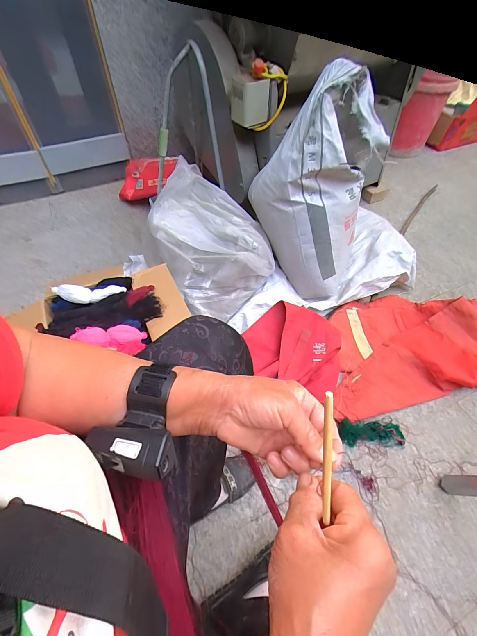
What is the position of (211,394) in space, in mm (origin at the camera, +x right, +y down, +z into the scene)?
(-24, 67, 266)

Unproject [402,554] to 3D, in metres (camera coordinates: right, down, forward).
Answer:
(0.335, 0.485, 0.618)

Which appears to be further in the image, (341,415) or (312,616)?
(341,415)

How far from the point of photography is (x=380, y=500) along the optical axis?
676mm

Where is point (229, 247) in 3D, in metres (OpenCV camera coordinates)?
(-0.025, -0.196, 0.841)

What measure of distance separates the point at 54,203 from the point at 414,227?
154.5 cm

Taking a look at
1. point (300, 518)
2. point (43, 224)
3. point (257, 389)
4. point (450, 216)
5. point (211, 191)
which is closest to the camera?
point (300, 518)

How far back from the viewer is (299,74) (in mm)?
874

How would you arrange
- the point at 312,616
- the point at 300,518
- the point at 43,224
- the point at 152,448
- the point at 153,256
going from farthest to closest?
the point at 43,224, the point at 153,256, the point at 152,448, the point at 300,518, the point at 312,616

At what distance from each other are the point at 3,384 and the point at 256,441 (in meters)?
0.212

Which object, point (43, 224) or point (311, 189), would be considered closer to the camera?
point (311, 189)

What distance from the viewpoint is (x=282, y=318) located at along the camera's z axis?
857mm

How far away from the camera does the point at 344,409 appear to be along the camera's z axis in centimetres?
78.1

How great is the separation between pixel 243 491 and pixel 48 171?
137.0cm

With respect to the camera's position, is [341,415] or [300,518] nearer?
[300,518]

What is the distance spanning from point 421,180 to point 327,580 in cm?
180.6

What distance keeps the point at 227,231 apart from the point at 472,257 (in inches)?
39.78

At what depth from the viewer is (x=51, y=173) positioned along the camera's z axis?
4.048 ft

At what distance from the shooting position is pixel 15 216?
1209 millimetres

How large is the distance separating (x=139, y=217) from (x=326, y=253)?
78.5cm

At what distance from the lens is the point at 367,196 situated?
136.7 cm

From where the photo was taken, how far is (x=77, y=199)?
131.8 centimetres

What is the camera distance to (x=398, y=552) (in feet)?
2.030
